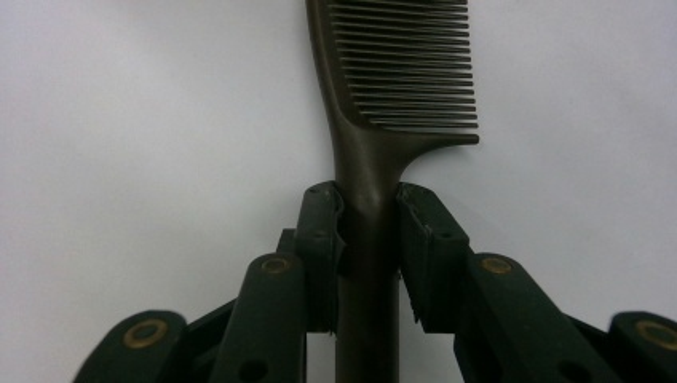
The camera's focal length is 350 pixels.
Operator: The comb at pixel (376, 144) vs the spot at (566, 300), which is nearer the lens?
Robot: the comb at pixel (376, 144)
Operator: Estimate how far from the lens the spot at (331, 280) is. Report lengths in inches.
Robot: 2.8 inches
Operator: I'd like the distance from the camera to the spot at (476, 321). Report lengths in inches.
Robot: 2.5 inches
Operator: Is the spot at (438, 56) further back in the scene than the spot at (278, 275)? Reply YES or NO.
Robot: YES
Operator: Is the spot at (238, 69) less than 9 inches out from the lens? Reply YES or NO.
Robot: YES
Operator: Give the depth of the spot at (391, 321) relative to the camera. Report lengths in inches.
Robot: 3.4 inches
